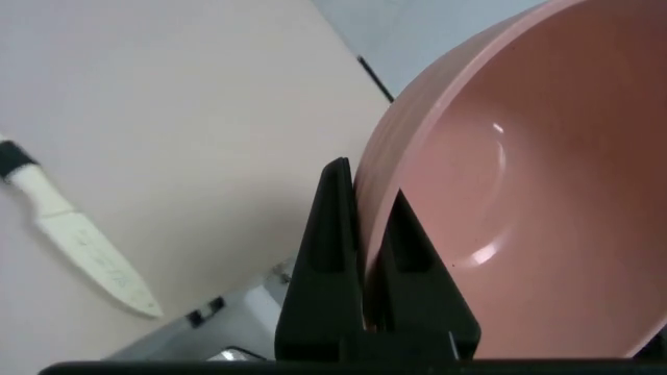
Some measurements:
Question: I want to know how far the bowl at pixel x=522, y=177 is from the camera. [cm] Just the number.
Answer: 15.7

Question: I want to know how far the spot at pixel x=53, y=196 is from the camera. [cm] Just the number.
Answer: 26.2

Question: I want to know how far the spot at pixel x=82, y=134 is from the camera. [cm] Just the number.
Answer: 31.2

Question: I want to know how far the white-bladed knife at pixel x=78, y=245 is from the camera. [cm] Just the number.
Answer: 25.6

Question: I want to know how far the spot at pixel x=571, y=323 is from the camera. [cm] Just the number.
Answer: 14.6

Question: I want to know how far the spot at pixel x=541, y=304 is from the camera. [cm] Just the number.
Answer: 15.2

